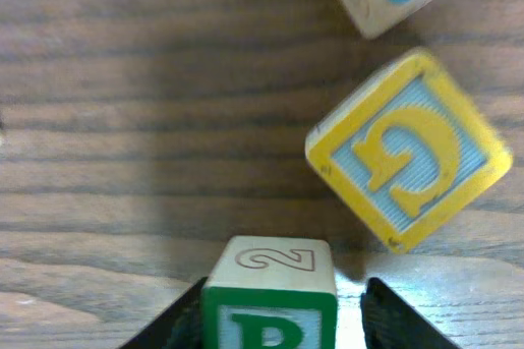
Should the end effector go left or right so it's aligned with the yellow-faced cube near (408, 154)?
right
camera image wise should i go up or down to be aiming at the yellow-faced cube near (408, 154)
up
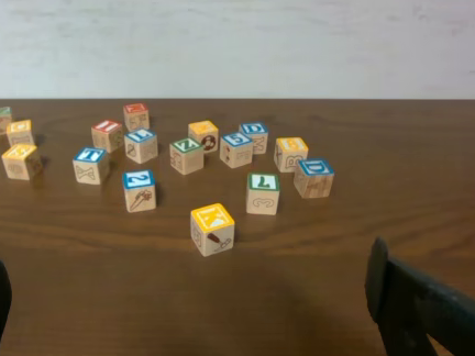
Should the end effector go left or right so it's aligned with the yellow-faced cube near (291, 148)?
right
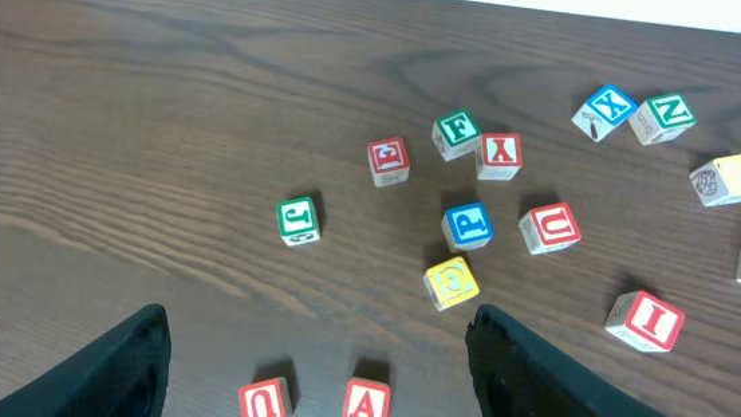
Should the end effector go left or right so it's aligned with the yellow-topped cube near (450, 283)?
right
